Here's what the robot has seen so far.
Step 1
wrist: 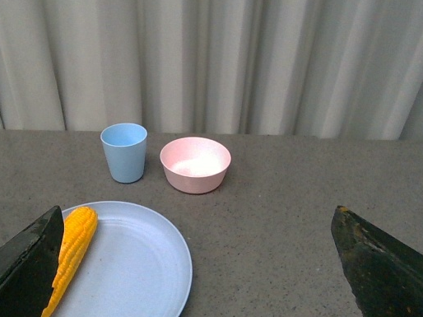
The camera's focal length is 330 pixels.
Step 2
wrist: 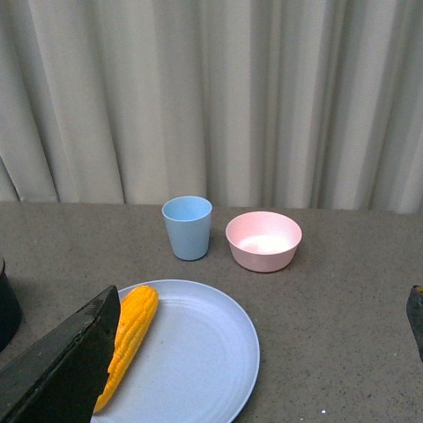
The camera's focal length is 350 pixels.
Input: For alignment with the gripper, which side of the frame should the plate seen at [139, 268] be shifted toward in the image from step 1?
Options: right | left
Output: right
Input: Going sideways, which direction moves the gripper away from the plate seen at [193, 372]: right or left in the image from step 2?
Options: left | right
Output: right
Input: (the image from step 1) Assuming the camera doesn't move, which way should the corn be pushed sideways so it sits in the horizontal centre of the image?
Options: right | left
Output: right
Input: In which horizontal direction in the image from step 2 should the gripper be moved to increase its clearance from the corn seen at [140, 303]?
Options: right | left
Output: right
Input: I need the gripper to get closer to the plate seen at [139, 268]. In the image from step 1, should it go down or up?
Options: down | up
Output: down
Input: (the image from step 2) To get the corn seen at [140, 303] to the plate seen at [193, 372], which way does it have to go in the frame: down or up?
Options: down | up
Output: down
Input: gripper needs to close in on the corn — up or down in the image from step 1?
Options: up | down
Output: down
